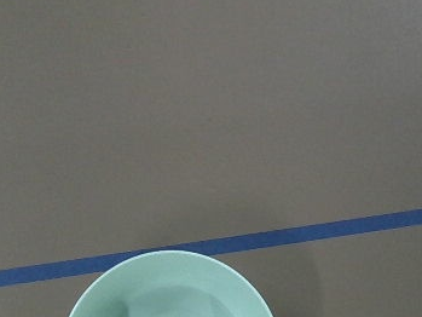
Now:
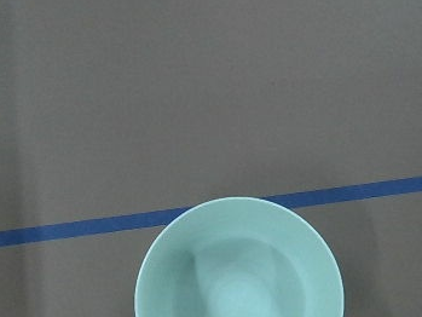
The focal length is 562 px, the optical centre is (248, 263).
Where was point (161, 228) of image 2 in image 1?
[91, 278]
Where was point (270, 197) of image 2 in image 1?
[208, 241]
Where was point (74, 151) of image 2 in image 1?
out of view
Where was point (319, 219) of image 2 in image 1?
[261, 263]
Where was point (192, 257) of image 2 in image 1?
[125, 307]
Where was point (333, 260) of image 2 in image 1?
[268, 312]
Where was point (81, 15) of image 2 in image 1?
[1, 44]
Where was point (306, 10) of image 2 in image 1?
[244, 40]
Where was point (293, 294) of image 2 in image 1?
out of view
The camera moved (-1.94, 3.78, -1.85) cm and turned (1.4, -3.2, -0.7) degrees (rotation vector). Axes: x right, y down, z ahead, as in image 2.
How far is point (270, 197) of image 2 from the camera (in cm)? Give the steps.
Same point in image 1: (208, 241)
Lens distortion: small
With the camera's turn undone = (208, 241) rotated by (-1.4, 3.2, 0.7) degrees = (240, 254)
Disparity in y = 254 - 197 = 57 px
Pixels from centre = 254 - 263 = -9 px
Depth = (focal length · move down - pixels from centre · move ahead) / disparity = (562 · 3.78 - (-9) · (-1.85)) / 57 = (2124.36 - 16.65) / 57 = 2107.71 / 57 = 37.0 cm
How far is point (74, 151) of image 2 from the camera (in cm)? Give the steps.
Same point in image 1: out of view, so can't triangulate
Depth ≈ 36.8 cm
